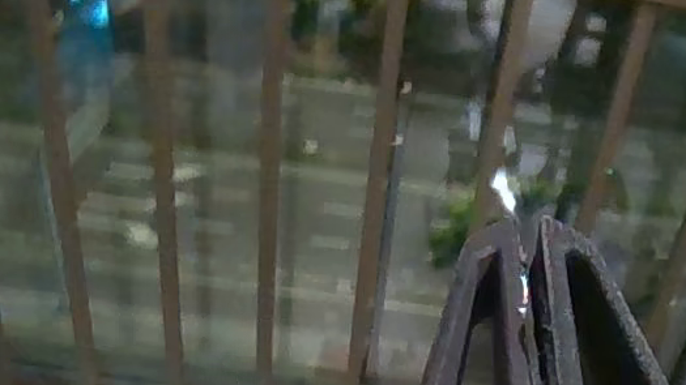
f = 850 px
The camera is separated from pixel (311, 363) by 49 in.
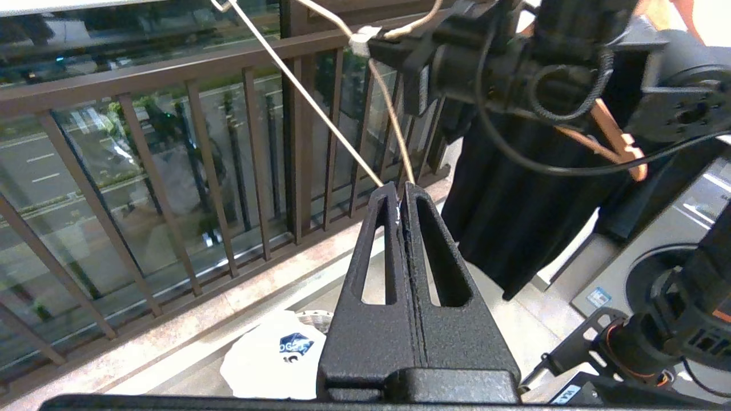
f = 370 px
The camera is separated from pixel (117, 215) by 35 in.
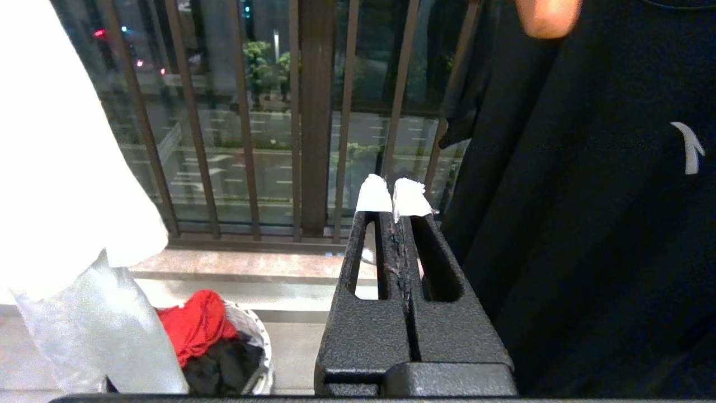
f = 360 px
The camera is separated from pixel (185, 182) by 43 in.
